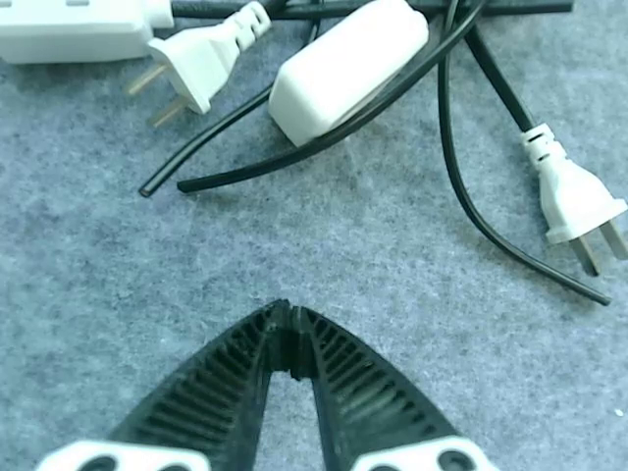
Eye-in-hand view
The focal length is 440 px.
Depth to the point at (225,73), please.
14.9 cm
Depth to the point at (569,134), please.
16.7 cm
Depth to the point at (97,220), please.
14.4 cm
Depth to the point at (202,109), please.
14.6 cm
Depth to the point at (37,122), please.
14.7 cm
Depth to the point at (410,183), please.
15.6 cm
